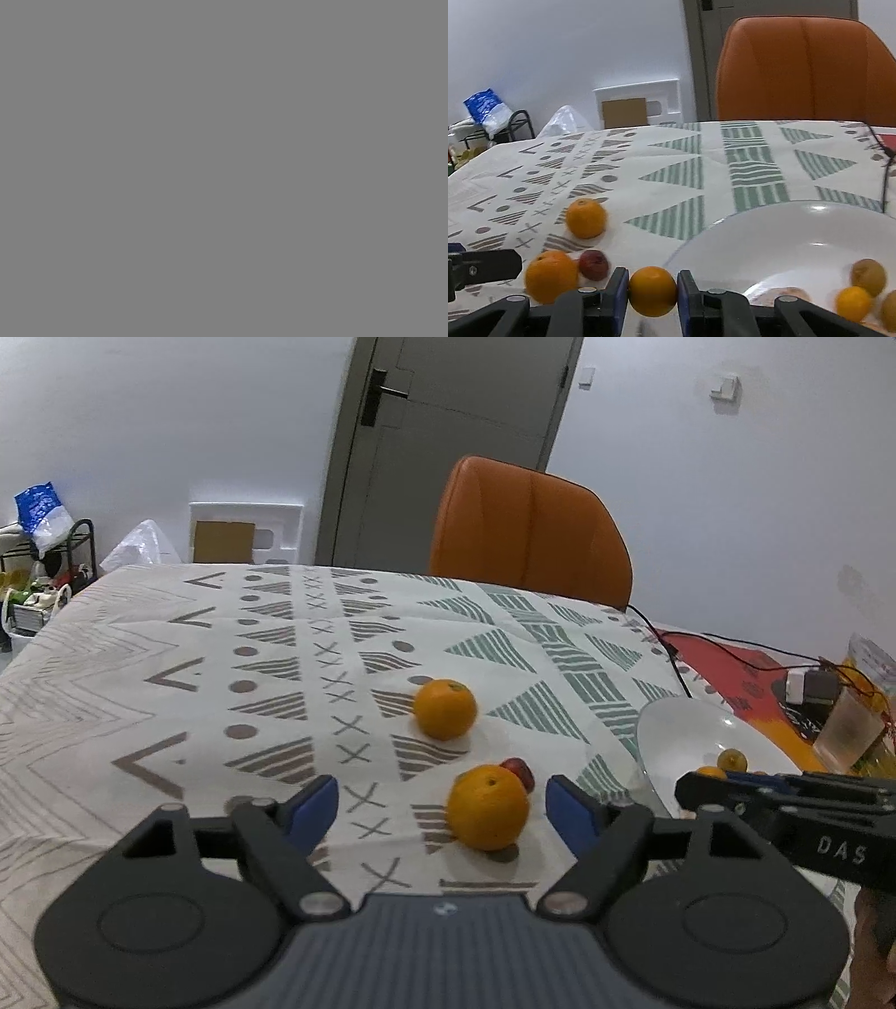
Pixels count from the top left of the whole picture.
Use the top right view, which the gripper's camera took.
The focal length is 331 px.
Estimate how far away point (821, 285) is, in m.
0.201
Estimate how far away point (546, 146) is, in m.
0.525
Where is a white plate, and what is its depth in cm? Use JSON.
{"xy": [814, 233], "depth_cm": 22.2}
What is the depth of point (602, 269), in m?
0.247
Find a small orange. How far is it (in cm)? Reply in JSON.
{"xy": [652, 291], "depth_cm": 12.1}
